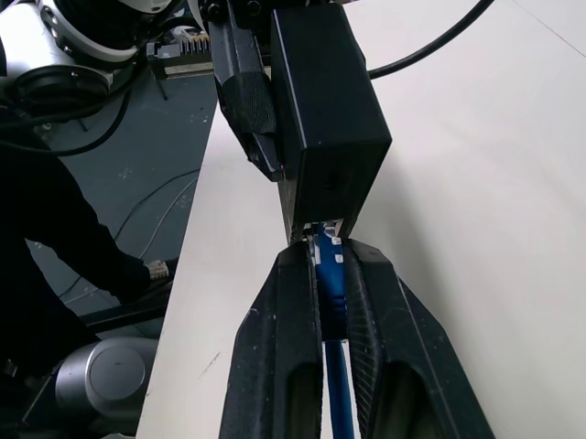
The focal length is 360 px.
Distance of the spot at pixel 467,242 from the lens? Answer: Estimated at 23.8 cm.
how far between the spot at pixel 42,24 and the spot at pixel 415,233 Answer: Just about 27.9 cm.
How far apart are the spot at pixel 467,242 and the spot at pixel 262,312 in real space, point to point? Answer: About 20.9 cm, straight-line.
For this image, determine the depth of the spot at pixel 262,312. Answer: That's 6.9 cm.
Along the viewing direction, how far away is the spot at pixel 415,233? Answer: 25.2 cm, roughly.
